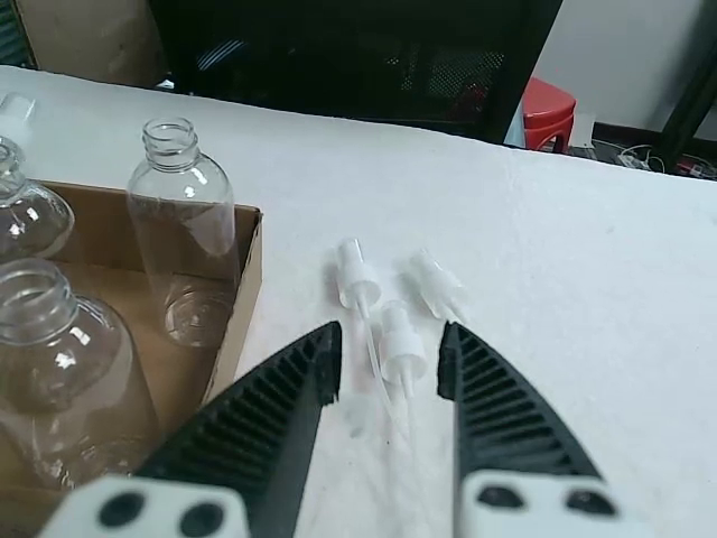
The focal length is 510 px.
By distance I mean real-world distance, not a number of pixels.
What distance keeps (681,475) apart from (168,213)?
0.904 feet

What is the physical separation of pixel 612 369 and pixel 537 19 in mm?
423

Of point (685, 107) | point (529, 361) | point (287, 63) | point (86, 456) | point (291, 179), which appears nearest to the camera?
point (86, 456)

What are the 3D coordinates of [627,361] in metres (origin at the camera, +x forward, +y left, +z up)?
(0.307, -0.166, -0.059)

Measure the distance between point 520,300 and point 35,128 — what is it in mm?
408

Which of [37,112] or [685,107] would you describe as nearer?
[37,112]

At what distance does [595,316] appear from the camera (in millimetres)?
332

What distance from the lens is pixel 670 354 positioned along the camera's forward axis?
1.034 feet

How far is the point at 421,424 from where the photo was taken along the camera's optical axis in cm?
25.9

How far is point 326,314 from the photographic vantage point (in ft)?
1.010

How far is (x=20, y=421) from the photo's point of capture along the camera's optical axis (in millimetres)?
190

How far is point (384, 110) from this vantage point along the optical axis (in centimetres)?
67.4

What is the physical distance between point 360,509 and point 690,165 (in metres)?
2.028

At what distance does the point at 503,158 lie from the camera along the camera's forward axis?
482mm

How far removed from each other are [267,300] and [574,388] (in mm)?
184

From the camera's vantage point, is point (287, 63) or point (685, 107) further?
point (685, 107)

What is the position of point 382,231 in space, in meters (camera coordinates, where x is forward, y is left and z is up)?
(0.375, -0.023, 0.023)

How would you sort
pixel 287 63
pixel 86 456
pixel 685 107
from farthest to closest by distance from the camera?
1. pixel 685 107
2. pixel 287 63
3. pixel 86 456

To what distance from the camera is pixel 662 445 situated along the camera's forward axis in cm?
26.5

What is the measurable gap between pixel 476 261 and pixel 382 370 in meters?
0.128

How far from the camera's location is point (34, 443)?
0.196 metres

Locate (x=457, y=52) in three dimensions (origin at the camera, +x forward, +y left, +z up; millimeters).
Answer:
(604, -125, 250)

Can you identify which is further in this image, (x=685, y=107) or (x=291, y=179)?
(x=685, y=107)
